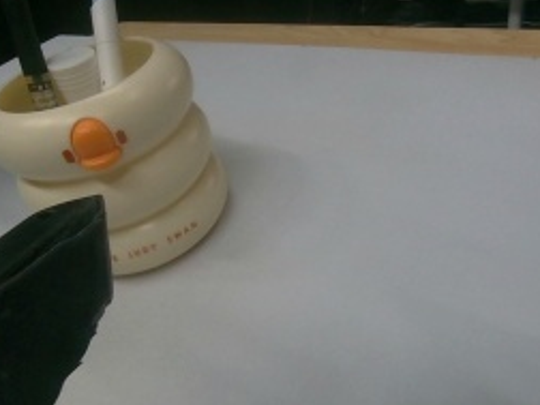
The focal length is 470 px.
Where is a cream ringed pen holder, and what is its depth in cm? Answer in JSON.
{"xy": [116, 146], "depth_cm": 19.6}
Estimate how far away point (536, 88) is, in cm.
31.4
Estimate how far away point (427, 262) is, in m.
0.219
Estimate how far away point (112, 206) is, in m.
0.213
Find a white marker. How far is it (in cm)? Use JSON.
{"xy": [103, 18], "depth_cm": 22.3}
